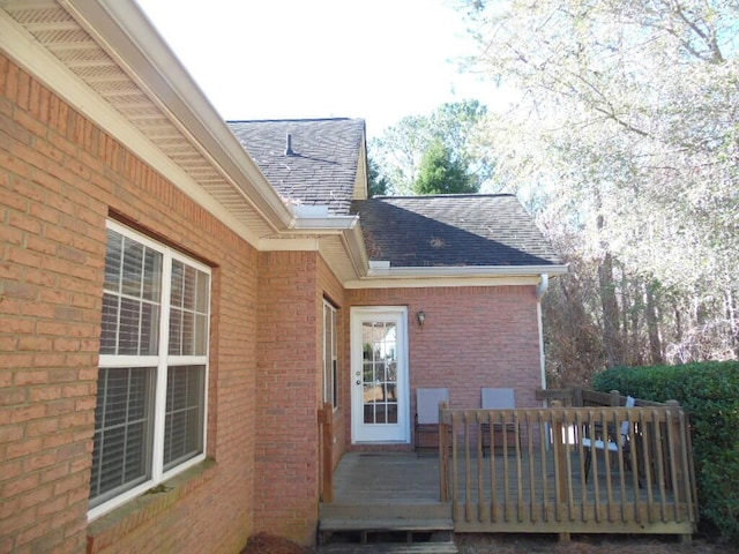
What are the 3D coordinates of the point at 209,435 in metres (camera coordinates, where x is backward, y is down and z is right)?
(-4.41, 1.31, -1.32)

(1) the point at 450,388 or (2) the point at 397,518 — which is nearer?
(2) the point at 397,518

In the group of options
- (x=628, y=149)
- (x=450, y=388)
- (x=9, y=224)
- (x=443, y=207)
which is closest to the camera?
(x=9, y=224)

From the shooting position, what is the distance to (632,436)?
5.39 metres

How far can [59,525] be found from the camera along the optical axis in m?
2.36

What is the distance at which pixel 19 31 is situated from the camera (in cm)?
209

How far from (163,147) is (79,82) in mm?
824

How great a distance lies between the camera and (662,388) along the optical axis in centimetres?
620

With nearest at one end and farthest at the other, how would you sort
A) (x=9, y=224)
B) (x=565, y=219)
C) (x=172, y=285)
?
(x=9, y=224) < (x=172, y=285) < (x=565, y=219)

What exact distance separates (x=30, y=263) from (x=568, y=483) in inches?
205

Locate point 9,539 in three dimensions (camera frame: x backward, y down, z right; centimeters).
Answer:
(-204, 100, -137)

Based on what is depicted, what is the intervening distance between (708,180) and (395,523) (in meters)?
5.00

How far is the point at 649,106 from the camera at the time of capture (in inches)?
242

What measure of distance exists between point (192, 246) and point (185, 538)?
207cm

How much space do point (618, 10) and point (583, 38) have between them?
49 centimetres

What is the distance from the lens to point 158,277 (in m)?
3.64

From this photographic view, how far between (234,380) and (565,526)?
3.62 m

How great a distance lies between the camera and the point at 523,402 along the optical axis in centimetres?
864

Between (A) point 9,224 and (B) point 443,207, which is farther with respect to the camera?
(B) point 443,207

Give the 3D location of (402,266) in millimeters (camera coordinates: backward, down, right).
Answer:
(-8883, -182, 546)

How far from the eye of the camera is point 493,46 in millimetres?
6992

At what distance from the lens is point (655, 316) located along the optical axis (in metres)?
14.6

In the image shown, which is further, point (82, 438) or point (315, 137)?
point (315, 137)
